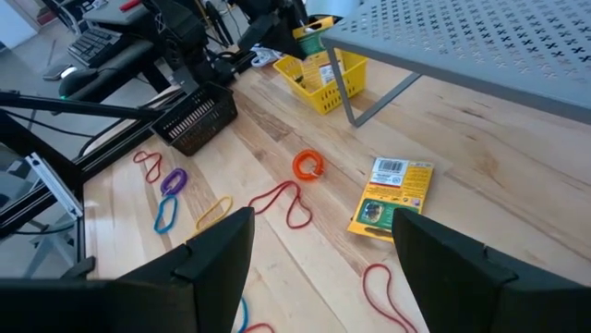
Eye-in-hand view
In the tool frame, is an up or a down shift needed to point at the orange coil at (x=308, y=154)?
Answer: down
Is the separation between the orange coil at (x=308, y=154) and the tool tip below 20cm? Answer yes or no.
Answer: no
